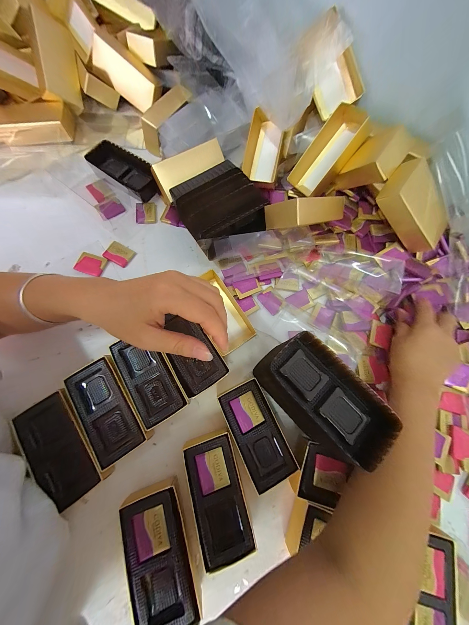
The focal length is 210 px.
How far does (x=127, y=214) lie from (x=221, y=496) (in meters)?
0.431

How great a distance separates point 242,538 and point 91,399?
22.6 cm

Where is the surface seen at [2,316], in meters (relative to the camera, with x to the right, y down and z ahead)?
(-0.254, 0.004, 0.225)

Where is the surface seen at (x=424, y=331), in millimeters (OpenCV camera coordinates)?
(242, 24, 262)

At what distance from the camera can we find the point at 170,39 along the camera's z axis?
1.239ft

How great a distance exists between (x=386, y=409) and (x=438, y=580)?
0.217 metres

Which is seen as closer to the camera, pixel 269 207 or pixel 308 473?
pixel 308 473

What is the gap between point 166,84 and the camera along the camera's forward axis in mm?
391

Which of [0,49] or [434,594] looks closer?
[434,594]

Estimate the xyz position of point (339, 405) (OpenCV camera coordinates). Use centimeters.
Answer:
(10.0, 8.8, 19.6)

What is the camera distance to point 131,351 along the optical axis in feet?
0.859

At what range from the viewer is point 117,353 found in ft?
0.855

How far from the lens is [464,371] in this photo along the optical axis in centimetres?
29.3

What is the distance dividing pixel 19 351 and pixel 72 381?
0.361 ft

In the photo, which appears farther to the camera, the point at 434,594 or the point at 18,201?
the point at 18,201

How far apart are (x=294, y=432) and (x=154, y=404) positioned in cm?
18.7

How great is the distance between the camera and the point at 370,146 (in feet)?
0.955

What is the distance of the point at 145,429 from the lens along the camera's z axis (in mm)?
239

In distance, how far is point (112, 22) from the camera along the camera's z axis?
0.413 meters

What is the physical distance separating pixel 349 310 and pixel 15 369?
479 millimetres

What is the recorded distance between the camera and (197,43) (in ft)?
1.105
